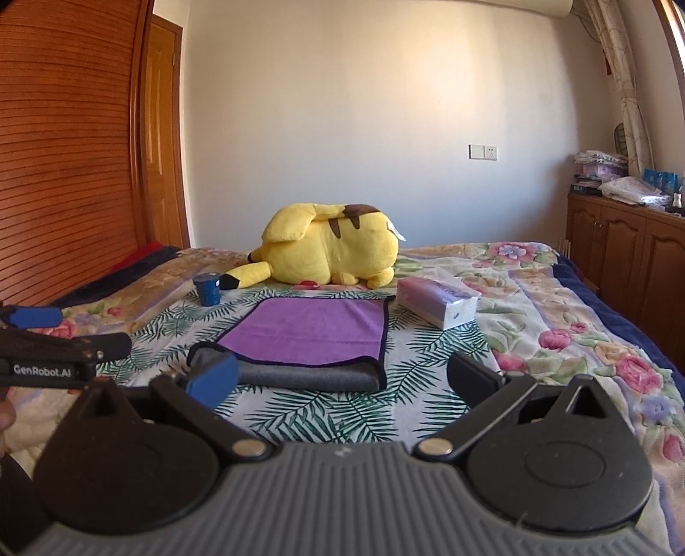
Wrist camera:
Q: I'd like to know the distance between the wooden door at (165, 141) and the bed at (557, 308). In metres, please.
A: Just about 2.209 m.
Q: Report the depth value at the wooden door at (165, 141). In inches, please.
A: It's about 66.3 in away.
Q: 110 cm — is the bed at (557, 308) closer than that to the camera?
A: Yes
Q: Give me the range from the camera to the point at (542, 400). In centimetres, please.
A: That's 7.6 cm.
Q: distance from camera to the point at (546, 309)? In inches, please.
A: 25.3 in, roughly.
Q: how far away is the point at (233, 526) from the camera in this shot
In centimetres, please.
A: It's about 3.5 cm away.
